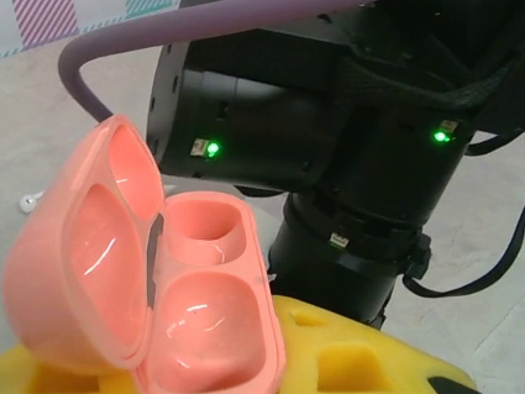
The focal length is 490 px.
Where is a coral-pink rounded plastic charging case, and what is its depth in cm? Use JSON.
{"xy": [108, 294], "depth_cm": 6.6}
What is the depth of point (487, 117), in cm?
14.6
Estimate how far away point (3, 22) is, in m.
0.662
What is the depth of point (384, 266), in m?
0.199
